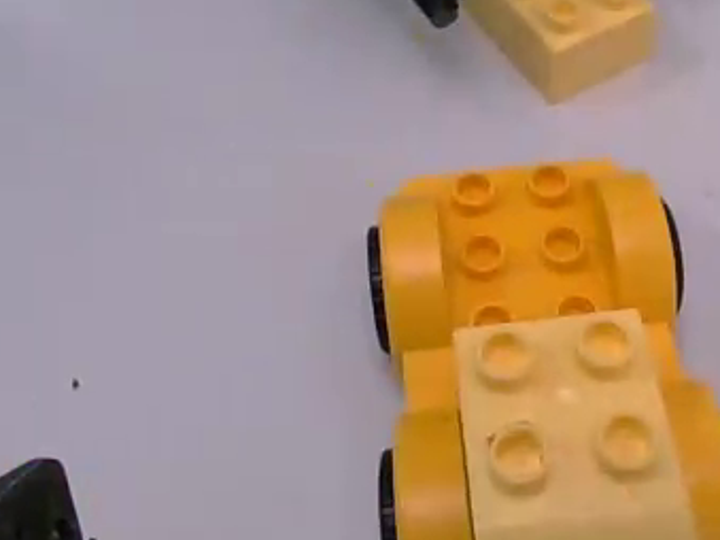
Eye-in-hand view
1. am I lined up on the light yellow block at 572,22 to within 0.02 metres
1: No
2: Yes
1
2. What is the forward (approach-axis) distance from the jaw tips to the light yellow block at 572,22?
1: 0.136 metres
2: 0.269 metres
1
